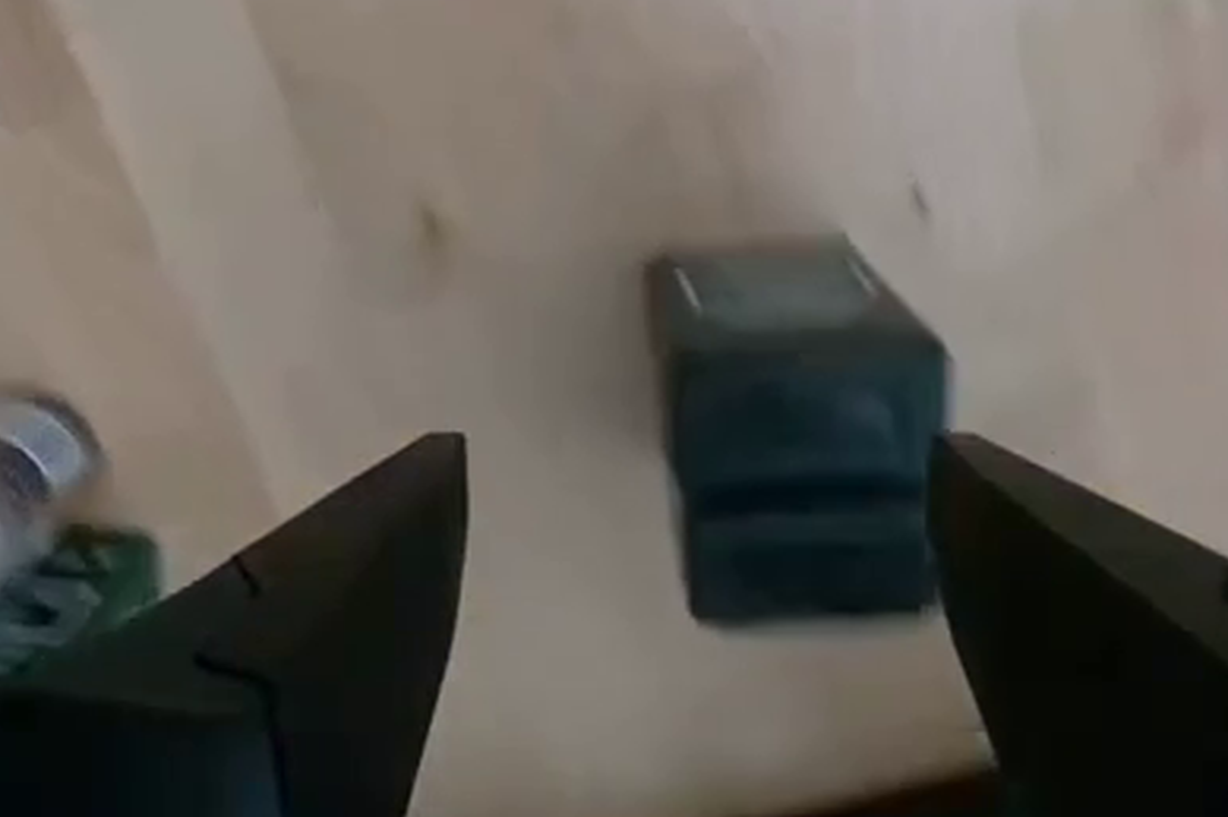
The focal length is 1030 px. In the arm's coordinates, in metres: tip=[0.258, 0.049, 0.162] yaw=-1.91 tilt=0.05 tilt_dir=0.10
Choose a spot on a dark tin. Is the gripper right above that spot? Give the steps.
Dark tin: at (797, 430)
Going straight down, the gripper lands at: (656, 168)
Offset right in the picture ~ 0.026 m
Offset up in the picture ~ -0.038 m
Picture right, in the arm's axes = (cos(yaw), sin(yaw)) = (cos(-1.91), sin(-1.91)) = (-0.333, -0.943)
Picture up, in the arm's axes = (-sin(yaw), cos(yaw)) = (0.943, -0.333)
Move = offset right * picture right + offset up * picture up = 0.026 * (-0.333, -0.943) + (-0.038) * (0.943, -0.333) = (-0.044, -0.012) m
Target = tip + move = (0.258, 0.049) + (-0.044, -0.012) = (0.214, 0.037) m
Length of the move = sqrt((-0.044)**2 + (-0.012)**2) = 0.046 m
Lined up (within 0.02 m)? 0.046 >= 0.02, so no
